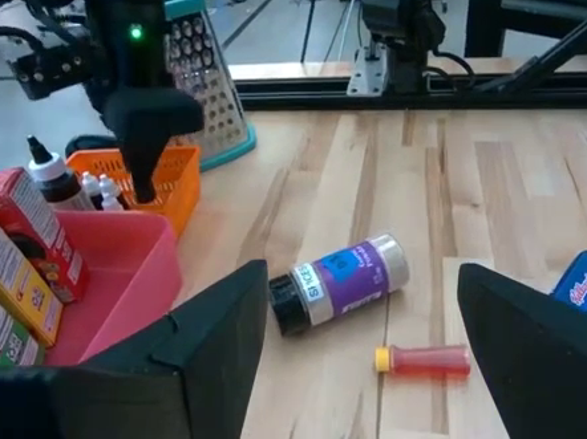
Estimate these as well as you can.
If a pan meant to centre the small red tube located at x=429, y=357 went the wrong way, which edge of the view would the small red tube located at x=429, y=357 drift toward, right or left? Return JSON. -> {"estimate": "right"}
Turn this photo upside down. Is the gripper then to the right or left of the small red tube located at x=429, y=357? Return JSON. -> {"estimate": "right"}
